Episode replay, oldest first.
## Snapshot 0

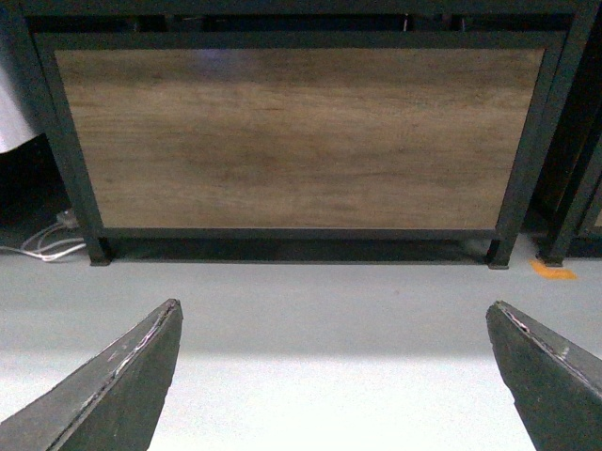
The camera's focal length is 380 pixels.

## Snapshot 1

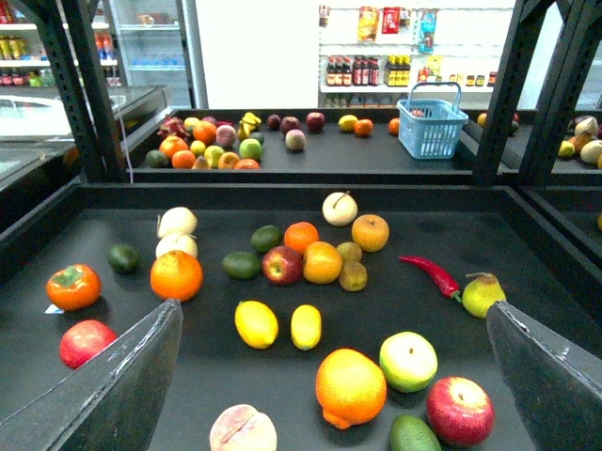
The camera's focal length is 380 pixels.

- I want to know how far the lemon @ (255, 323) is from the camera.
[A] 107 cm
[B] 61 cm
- B
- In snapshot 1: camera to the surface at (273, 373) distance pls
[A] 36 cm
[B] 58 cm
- B
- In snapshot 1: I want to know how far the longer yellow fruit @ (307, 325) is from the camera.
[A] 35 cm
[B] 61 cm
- B
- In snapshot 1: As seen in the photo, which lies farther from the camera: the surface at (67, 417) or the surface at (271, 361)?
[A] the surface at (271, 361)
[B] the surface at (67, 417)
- A
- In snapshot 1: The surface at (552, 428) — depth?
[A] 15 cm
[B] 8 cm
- B
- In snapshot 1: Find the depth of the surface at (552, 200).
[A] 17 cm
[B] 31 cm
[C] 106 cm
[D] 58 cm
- C
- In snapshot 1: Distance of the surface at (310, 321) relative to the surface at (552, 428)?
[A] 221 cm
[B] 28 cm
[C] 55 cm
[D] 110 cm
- C
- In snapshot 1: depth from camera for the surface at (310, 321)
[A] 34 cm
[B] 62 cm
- B
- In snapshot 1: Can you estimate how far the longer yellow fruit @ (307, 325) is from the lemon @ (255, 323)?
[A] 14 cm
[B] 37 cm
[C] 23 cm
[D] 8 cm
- D
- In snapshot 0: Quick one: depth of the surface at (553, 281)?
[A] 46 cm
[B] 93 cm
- B
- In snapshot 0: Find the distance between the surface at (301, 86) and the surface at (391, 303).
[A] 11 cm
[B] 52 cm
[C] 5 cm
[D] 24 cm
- B
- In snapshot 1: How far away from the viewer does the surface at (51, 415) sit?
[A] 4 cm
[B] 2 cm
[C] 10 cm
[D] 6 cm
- D
